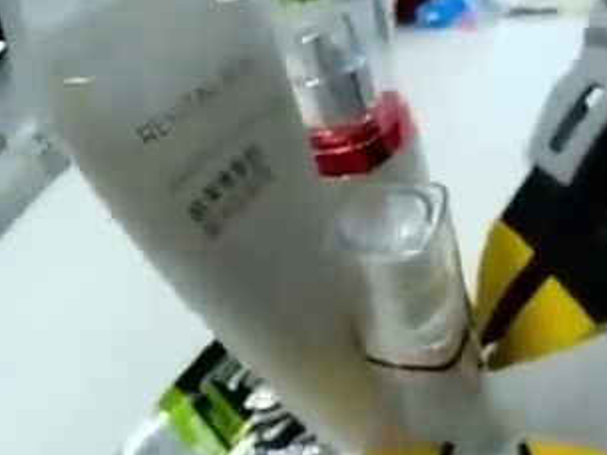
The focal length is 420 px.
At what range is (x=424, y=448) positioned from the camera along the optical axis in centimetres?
9.7

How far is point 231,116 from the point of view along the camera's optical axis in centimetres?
8.5

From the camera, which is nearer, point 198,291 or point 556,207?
point 198,291

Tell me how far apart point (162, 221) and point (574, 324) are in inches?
4.18

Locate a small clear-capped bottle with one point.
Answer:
[401, 281]

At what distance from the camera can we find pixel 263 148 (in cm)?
9.2

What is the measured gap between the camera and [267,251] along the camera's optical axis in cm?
9.3

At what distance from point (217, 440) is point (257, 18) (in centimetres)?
19.4

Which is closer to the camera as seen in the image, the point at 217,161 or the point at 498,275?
the point at 217,161

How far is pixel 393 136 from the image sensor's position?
0.121 m

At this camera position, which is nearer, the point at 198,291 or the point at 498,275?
the point at 198,291

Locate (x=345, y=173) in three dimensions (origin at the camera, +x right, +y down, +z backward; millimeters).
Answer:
(12, -15, -120)

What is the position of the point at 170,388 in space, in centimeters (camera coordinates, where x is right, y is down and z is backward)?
(-9.1, 9.4, -24.5)

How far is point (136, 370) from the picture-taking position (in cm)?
27.6

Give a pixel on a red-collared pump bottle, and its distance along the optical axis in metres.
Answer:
(347, 102), 0.117 metres

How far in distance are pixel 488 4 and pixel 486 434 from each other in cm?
80.8

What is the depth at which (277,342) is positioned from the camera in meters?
0.100

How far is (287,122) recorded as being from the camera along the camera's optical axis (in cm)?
9.7

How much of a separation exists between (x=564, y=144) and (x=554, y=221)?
0.082ft

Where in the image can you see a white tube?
(211,181)
